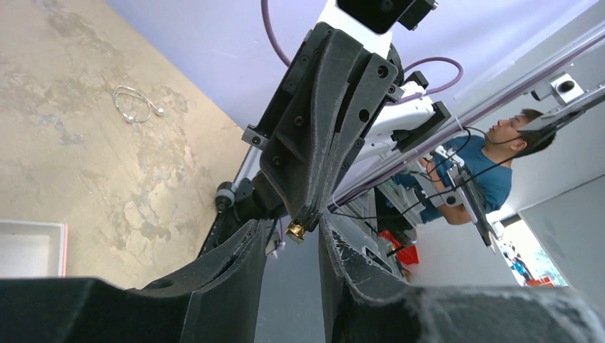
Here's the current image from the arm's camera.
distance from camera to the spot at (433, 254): 2841 mm
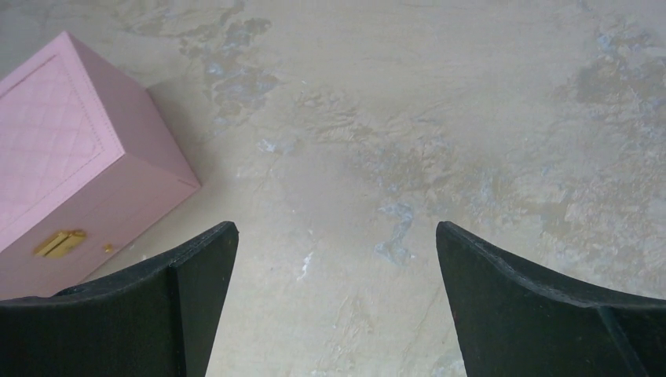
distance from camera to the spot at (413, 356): 287 mm
